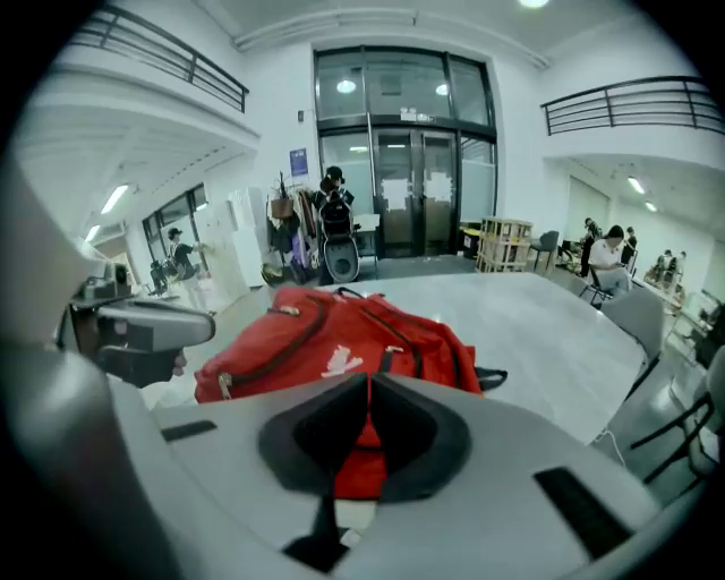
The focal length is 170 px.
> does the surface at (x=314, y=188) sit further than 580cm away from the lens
No
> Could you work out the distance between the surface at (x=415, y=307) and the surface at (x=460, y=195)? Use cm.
344.2cm
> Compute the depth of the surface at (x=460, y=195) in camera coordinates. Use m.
2.859m
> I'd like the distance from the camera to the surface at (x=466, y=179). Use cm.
278.6cm
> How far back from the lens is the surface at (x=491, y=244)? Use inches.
84.2in
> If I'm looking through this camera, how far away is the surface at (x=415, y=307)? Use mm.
494mm
